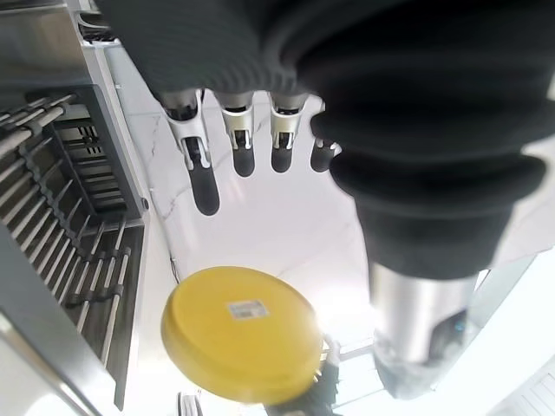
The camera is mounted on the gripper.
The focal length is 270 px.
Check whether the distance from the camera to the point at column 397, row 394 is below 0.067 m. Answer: No.
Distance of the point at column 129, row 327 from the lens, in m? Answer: 0.330 m.
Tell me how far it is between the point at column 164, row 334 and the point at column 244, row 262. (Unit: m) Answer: 0.594 m.
